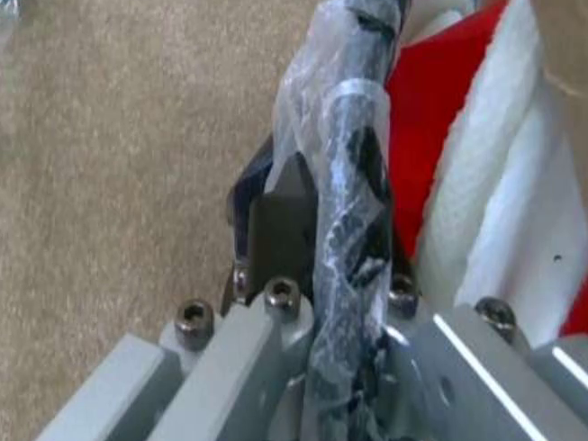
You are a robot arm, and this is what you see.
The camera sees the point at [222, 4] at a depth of 44.1 cm.
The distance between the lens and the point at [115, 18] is 40.5 cm.
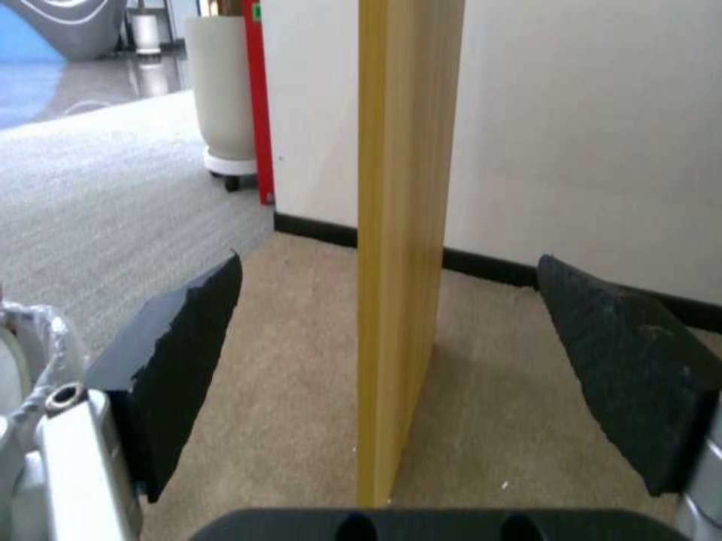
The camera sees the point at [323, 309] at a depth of 90.8 cm.
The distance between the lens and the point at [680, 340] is 7.8 cm.
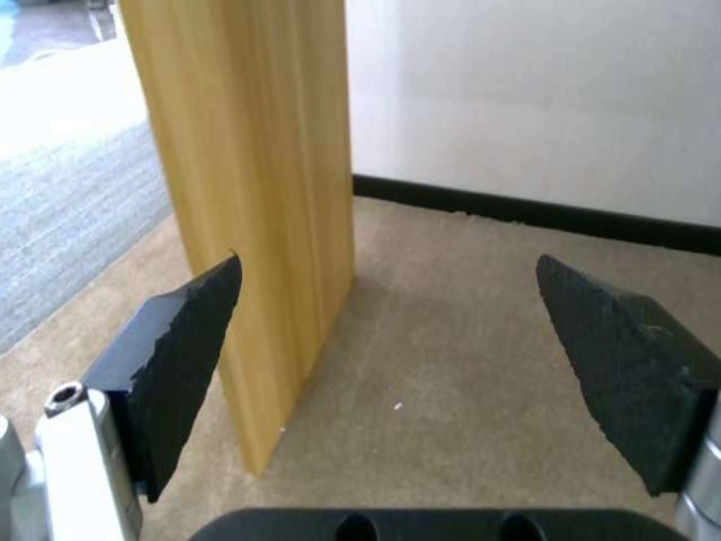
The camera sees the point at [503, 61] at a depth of 77.6 cm.
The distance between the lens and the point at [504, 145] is 84.9 cm.
